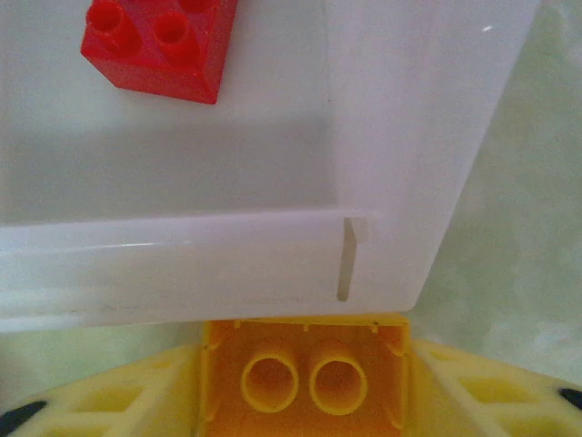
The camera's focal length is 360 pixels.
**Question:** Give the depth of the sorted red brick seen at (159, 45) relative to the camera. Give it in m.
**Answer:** Somewhere near 0.086 m.

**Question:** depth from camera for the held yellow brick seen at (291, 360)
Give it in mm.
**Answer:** About 83 mm.

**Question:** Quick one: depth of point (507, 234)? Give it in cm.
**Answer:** Somewhere near 10.6 cm.

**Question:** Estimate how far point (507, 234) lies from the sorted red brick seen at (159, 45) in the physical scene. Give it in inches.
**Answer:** About 4.3 in, straight-line.

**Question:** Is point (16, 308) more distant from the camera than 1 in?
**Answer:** Yep.

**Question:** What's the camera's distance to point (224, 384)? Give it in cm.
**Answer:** Roughly 8.6 cm from the viewpoint.

